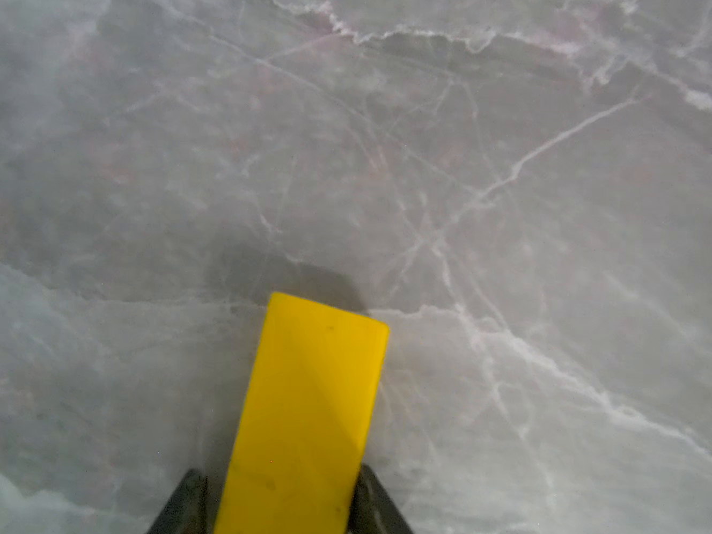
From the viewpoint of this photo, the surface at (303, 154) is 4.1 in away.
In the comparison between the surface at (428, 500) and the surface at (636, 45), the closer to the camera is the surface at (428, 500).
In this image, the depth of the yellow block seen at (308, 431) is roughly 3.1 in.
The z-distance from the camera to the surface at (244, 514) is 2.9 in.
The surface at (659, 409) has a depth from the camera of 4.4 in.
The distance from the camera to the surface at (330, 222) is 4.1 in.
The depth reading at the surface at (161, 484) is 3.4 in.
